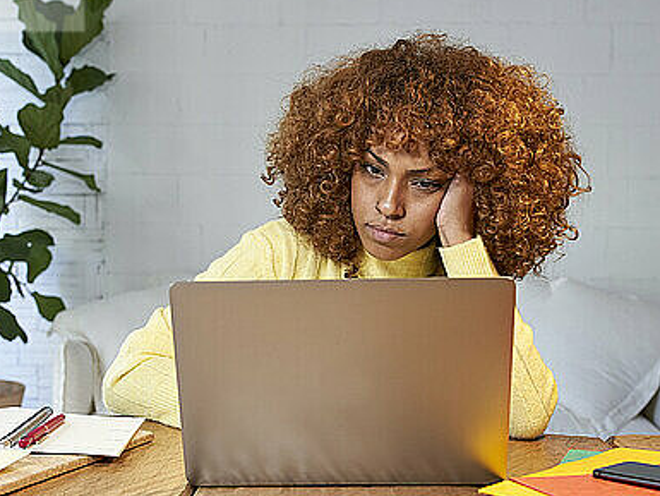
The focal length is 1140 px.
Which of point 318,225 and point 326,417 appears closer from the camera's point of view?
point 326,417

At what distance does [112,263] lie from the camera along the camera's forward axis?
13.7 ft

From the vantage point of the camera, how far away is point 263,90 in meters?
4.12

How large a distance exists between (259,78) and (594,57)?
1199mm

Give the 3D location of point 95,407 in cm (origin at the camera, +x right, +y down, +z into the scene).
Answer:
(-71, 48, 346)

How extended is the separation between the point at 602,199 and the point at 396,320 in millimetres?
2930

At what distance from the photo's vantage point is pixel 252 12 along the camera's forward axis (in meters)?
4.11

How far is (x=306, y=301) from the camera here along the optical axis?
1289mm

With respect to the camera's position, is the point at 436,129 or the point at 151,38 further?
the point at 151,38

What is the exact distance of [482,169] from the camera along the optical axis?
1.94 metres

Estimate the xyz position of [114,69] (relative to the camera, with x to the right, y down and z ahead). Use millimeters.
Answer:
(-783, -646, 4133)

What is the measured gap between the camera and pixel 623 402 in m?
3.47

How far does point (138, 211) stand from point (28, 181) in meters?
0.46

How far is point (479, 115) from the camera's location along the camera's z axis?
1937mm

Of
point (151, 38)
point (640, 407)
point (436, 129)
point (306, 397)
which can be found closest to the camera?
point (306, 397)

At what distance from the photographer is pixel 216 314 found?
4.25 feet

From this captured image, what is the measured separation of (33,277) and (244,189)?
81 cm

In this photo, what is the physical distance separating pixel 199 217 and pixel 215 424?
284 centimetres

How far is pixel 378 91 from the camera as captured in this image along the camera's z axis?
196 cm

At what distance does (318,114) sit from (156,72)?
88.1 inches

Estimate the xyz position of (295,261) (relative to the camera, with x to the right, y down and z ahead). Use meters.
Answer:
(-0.06, 0.02, 2.06)

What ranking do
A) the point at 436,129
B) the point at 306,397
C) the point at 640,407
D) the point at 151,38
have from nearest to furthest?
the point at 306,397
the point at 436,129
the point at 640,407
the point at 151,38
